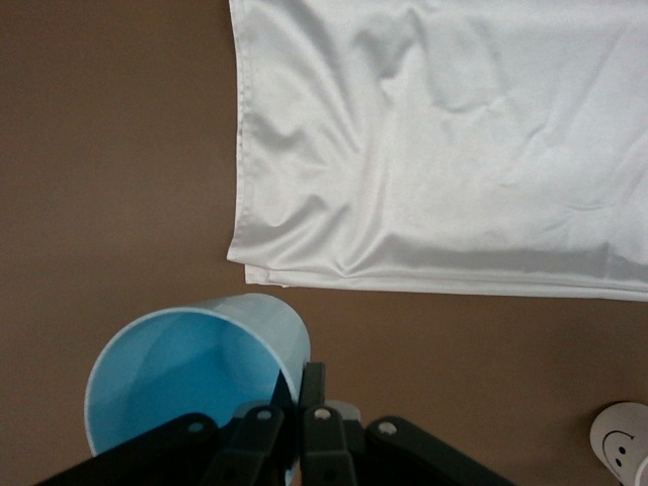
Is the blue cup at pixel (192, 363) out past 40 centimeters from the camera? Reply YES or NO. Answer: NO
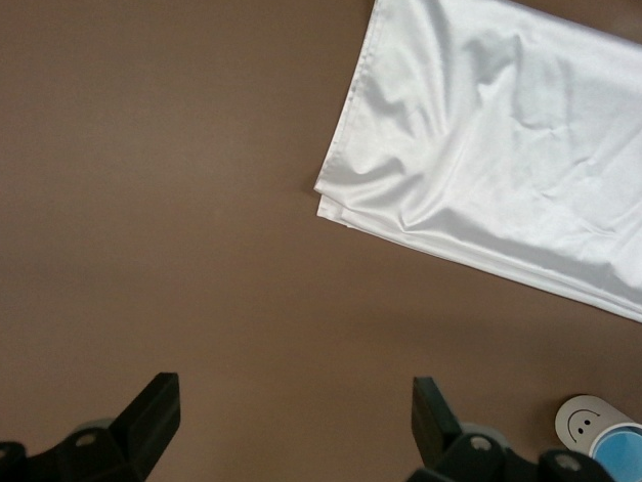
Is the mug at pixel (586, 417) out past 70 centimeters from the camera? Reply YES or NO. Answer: NO
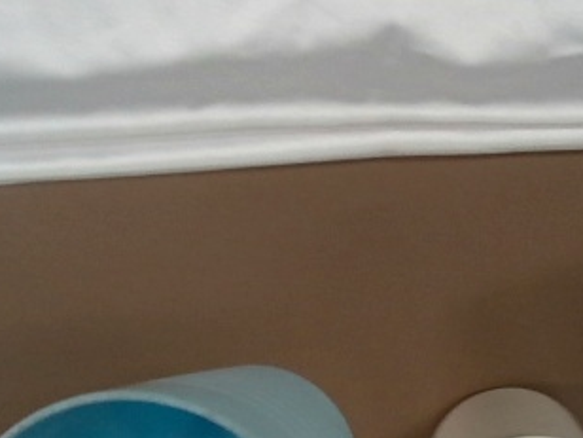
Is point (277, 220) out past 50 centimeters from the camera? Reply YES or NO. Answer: NO
